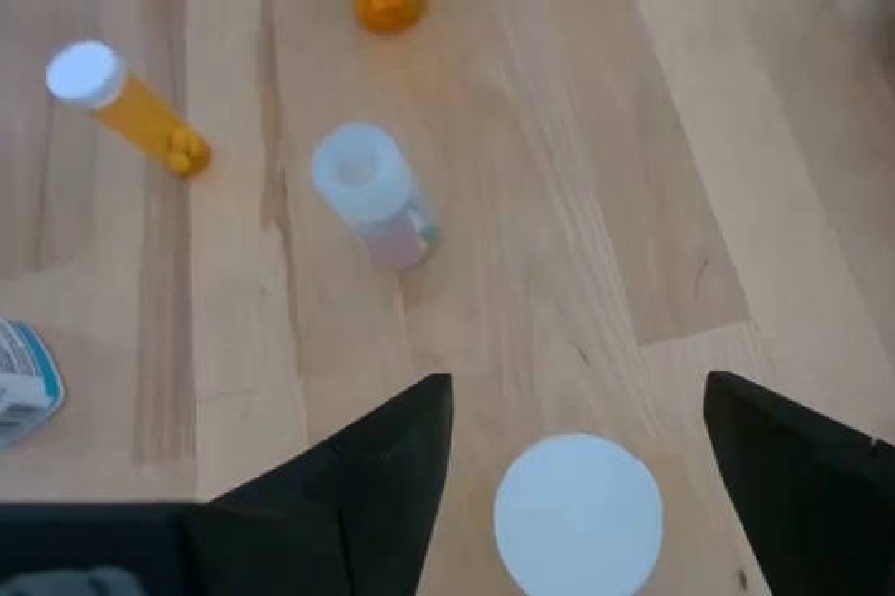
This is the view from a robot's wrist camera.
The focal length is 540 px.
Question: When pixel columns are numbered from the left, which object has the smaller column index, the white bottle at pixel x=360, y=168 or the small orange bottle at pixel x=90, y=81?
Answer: The small orange bottle

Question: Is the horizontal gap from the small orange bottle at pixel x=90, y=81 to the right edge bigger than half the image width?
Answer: Yes

